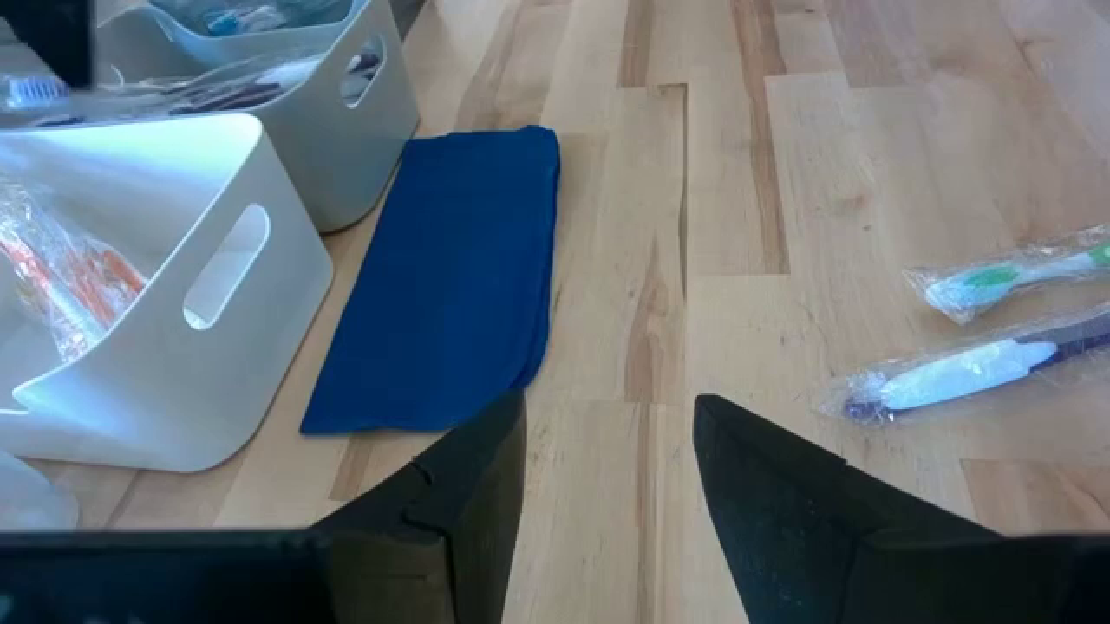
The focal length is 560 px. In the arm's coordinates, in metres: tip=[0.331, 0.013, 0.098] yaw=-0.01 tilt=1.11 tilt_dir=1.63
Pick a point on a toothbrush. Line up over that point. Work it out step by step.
Toothbrush: pixel (968, 292)
Where the gripper would land: (638, 575)
Gap right in the picture ~ 0.130 m
Gap up in the picture ~ 0.084 m
Picture right, in the arm's axes = (cos(yaw), sin(yaw)) = (cos(-0.01), sin(-0.01)) = (1.000, -0.010)
Picture up, in the arm's axes = (-sin(yaw), cos(yaw)) = (0.010, 1.000)
Move = gap right * picture right + gap up * picture up = 0.130 * (1.000, -0.010) + 0.084 * (0.010, 1.000) = (0.131, 0.083) m
Goal = tip + move = (0.331, 0.013) + (0.131, 0.083) = (0.462, 0.096) m
Length of the move = sqrt(0.131**2 + 0.083**2) = 0.155 m
Already lined up (within 0.02 m)? 0.155 >= 0.02, so no
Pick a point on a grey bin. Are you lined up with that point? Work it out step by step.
Grey bin: pixel (337, 139)
Where the gripper would land: (638, 575)
Gap right in the picture ~ -0.126 m
Gap up in the picture ~ 0.193 m
Picture right, in the arm's axes = (cos(yaw), sin(yaw)) = (cos(-0.01), sin(-0.01)) = (1.000, -0.010)
Picture up, in the arm's axes = (-sin(yaw), cos(yaw)) = (0.010, 1.000)
Move = gap right * picture right + gap up * picture up = -0.126 * (1.000, -0.010) + 0.193 * (0.010, 1.000) = (-0.124, 0.194) m
Goal = tip + move = (0.331, 0.013) + (-0.124, 0.194) = (0.207, 0.207) m
Length of the move = sqrt((-0.124)**2 + 0.194**2) = 0.230 m
Lined up (within 0.02 m)? 0.230 >= 0.02, so no
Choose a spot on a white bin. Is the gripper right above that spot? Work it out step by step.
White bin: pixel (170, 184)
Where the gripper would land: (638, 575)
Gap right in the picture ~ -0.207 m
Gap up in the picture ~ 0.173 m
Picture right, in the arm's axes = (cos(yaw), sin(yaw)) = (cos(-0.01), sin(-0.01)) = (1.000, -0.010)
Picture up, in the arm's axes = (-sin(yaw), cos(yaw)) = (0.010, 1.000)
Move = gap right * picture right + gap up * picture up = -0.207 * (1.000, -0.010) + 0.173 * (0.010, 1.000) = (-0.205, 0.175) m
Goal = tip + move = (0.331, 0.013) + (-0.205, 0.175) = (0.126, 0.188) m
Length of the move = sqrt((-0.205)**2 + 0.175**2) = 0.270 m
Lined up (within 0.02 m)? 0.270 >= 0.02, so no
